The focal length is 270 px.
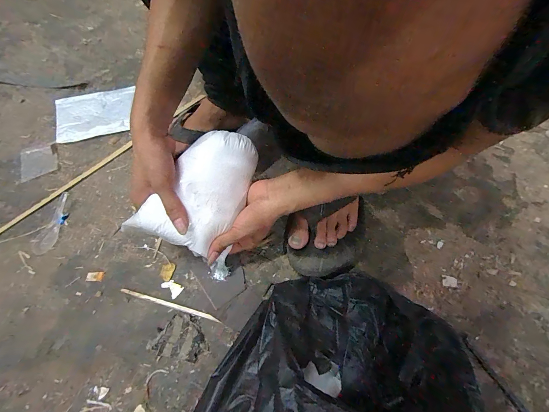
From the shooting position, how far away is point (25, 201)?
0.459 metres

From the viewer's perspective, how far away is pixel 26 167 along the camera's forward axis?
1.615 ft

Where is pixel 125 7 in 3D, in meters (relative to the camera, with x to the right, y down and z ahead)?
(-0.437, -0.582, 0.800)

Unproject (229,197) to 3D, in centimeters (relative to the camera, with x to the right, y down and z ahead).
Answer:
(-5.9, -1.1, 36.0)

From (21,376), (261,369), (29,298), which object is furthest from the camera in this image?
(29,298)

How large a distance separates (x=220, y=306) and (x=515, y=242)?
495 mm

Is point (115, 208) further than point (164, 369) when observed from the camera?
Yes

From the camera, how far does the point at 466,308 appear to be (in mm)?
403

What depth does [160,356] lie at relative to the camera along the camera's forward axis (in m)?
0.352

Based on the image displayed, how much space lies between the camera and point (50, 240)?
1.399 feet

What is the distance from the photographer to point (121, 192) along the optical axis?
18.81 inches

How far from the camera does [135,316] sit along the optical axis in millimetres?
378

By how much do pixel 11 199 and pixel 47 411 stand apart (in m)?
0.337

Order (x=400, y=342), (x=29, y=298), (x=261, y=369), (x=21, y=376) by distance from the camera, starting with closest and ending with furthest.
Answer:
(x=261, y=369)
(x=400, y=342)
(x=21, y=376)
(x=29, y=298)

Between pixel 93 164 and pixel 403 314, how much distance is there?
1.824 feet

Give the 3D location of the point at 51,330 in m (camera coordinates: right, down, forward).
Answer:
(-0.297, 0.166, 0.363)

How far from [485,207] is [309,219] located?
1.077 feet

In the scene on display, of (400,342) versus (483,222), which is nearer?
(400,342)

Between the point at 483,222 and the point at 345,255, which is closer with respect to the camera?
the point at 345,255

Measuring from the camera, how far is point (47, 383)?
336mm

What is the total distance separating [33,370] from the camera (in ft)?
1.123

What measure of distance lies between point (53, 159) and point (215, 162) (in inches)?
14.48

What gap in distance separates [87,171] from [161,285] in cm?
26.6
